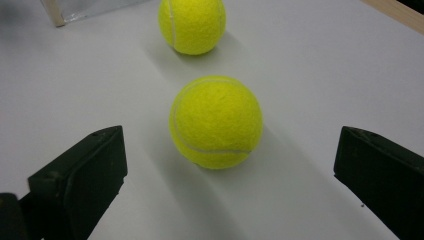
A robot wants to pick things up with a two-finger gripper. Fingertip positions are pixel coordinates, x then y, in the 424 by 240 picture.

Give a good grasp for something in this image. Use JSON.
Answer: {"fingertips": [[156, 118], [275, 135]]}

